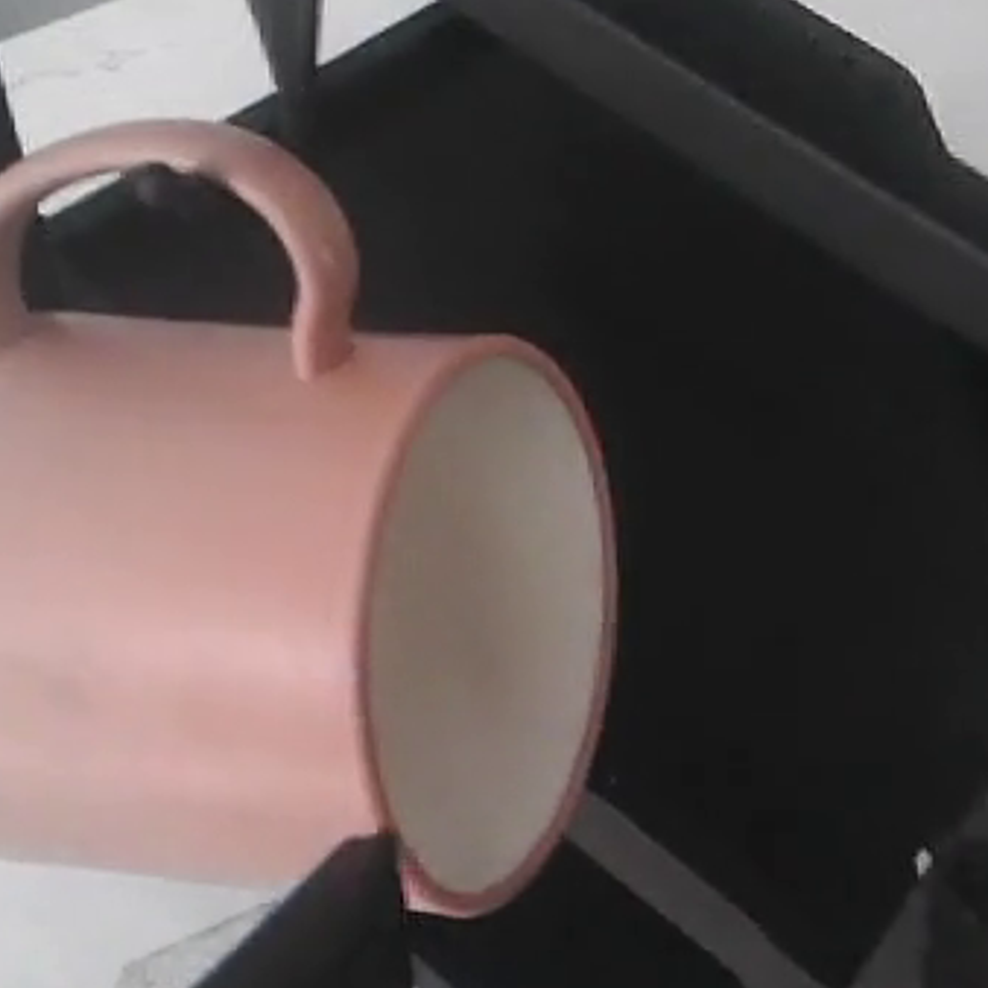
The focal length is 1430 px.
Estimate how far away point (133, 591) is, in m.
0.18
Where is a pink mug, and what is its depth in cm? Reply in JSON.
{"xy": [185, 600], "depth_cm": 18.3}
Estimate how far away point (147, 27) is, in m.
0.68
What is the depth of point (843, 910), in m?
0.25
